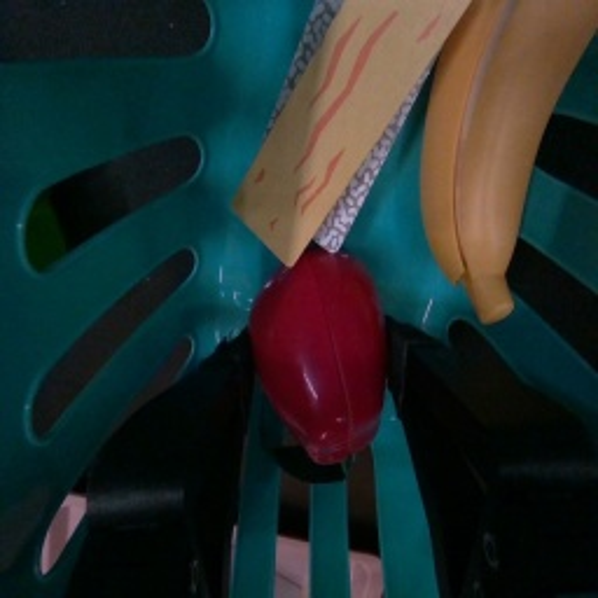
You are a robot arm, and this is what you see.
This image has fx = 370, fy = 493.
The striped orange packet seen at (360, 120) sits 11.1 centimeters from the camera.
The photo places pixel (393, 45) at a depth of 10.6 centimeters.
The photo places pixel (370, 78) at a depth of 10.8 centimeters.
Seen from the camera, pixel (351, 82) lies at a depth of 11.0 centimeters.
